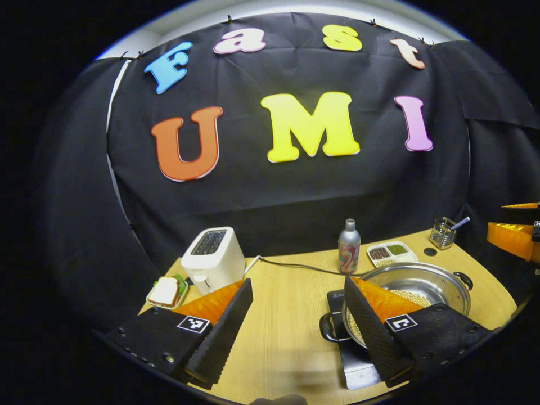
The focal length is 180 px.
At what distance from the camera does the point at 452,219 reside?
525 mm

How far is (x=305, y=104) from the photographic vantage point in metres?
0.54

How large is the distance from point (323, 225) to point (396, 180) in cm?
38.7

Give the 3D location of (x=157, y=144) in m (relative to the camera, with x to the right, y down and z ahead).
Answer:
(-0.449, -0.250, 0.566)

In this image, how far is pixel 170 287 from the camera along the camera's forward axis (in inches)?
17.35

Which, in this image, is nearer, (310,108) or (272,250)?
(310,108)

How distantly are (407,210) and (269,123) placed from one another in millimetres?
722

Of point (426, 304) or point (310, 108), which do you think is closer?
point (426, 304)

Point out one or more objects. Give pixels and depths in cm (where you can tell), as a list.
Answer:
- glass utensil holder [442,232]
- sandwich [166,291]: 42.1 cm
- wooden table [285,326]: 32.4 cm
- bottle [349,247]: 41.5 cm
- steel pot [427,280]: 24.7 cm
- black induction cooktop [360,368]

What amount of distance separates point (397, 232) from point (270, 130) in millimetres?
760

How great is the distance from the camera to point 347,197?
25.53 inches

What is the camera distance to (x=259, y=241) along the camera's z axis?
2.356 ft

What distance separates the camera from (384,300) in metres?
0.08

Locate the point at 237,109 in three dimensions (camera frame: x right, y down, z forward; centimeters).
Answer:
(-12.5, -36.0, 54.4)

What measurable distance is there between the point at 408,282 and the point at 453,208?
2.038ft

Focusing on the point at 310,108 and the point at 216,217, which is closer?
the point at 310,108

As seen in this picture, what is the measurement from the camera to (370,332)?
6.3 cm

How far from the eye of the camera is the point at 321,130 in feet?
1.87
